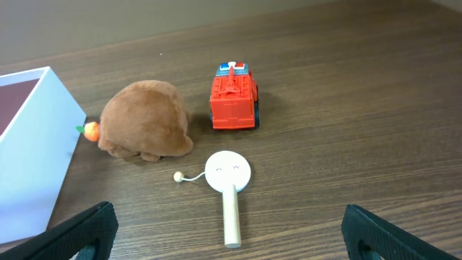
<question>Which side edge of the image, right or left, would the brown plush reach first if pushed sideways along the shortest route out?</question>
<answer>left</answer>
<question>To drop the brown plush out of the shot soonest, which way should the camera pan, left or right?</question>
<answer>right</answer>
